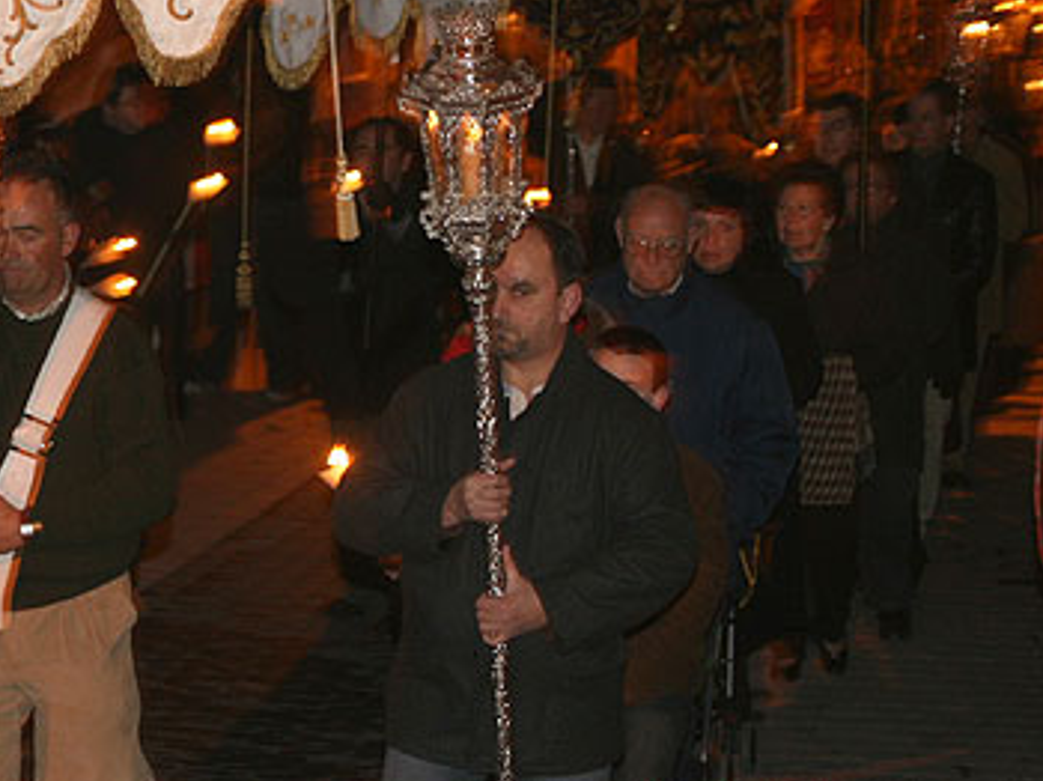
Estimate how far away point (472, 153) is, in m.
7.062
